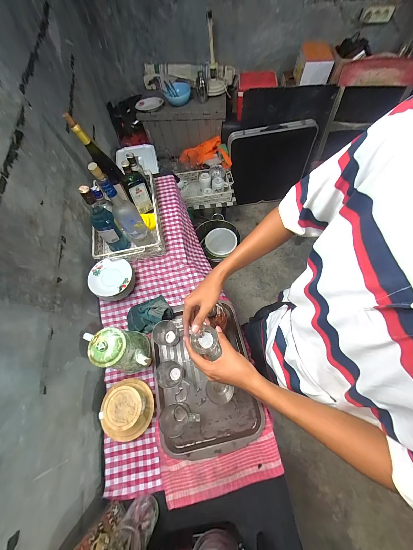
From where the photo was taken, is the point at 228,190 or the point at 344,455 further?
the point at 228,190

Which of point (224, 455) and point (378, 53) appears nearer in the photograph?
point (224, 455)

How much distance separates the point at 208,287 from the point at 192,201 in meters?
1.07

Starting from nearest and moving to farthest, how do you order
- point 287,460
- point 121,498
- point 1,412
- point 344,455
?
point 344,455 < point 1,412 < point 121,498 < point 287,460

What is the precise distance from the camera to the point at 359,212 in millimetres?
258

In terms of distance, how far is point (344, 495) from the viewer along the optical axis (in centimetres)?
104.5

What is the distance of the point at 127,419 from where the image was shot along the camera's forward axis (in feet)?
1.73

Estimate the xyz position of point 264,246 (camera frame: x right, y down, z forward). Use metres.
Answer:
(0.127, -0.063, 0.447)

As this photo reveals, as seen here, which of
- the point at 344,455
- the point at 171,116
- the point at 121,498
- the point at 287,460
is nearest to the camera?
the point at 344,455

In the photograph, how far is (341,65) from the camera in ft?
4.13

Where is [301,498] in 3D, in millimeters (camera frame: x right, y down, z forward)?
(480, 1127, 1025)

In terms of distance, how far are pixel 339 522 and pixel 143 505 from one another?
112.4 cm

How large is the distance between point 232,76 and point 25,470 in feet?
7.22

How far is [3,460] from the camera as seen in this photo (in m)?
0.35

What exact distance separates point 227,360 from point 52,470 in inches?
17.79

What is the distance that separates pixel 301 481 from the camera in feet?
3.49

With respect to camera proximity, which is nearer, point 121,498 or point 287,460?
point 121,498

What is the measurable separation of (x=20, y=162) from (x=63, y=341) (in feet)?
1.59

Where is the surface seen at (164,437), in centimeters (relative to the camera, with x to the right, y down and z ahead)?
(-12.2, 46.7, 58.5)

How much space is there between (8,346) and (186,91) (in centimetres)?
174.4

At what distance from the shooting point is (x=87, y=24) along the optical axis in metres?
1.05

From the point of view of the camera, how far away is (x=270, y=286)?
156.0 cm

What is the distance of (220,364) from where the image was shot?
381 mm
